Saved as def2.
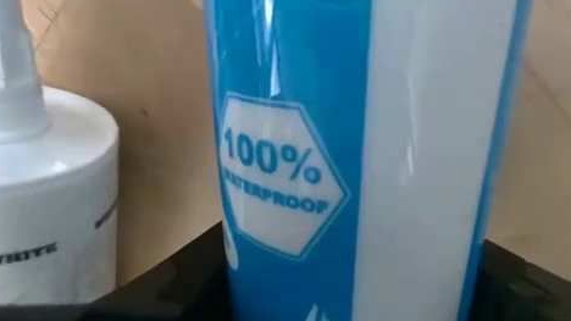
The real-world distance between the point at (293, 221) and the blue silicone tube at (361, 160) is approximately fifteen millimetres.
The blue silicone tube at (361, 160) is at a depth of fifty-eight millimetres.
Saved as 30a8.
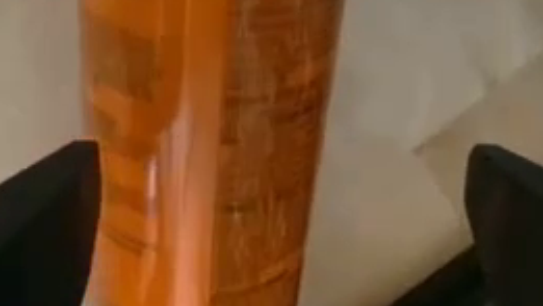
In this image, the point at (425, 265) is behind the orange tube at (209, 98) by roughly one hundred thirty-three millimetres.
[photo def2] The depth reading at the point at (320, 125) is fifty-seven millimetres.
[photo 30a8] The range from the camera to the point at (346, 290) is two hundred thirty-three millimetres.
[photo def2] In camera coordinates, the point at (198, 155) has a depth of one hundred twenty-one millimetres.
